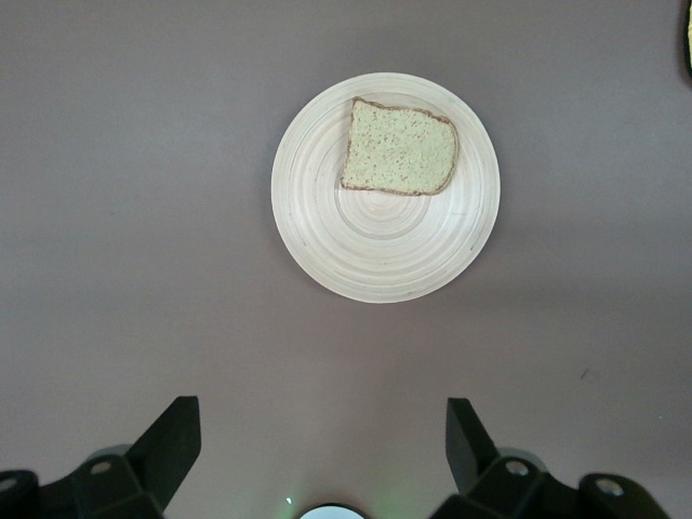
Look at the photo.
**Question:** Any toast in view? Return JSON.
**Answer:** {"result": true}

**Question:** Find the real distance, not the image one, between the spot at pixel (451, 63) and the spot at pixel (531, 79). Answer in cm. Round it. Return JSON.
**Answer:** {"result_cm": 11}

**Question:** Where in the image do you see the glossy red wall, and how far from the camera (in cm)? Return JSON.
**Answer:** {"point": null, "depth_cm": null}

